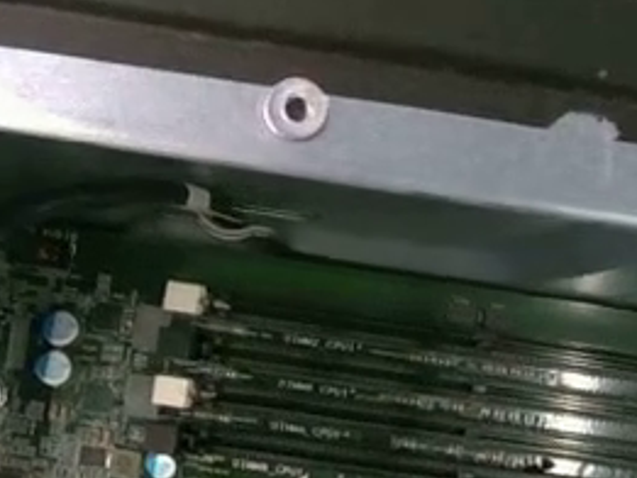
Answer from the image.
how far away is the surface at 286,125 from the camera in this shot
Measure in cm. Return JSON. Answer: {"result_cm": 7.7}
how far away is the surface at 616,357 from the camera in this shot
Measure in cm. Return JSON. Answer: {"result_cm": 23.2}
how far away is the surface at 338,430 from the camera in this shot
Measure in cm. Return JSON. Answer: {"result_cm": 22.2}
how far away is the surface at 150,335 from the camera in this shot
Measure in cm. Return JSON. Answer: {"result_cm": 20.5}
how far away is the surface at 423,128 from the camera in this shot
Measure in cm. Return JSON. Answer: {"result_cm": 7.9}
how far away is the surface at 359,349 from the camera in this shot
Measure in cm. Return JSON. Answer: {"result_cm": 22.4}
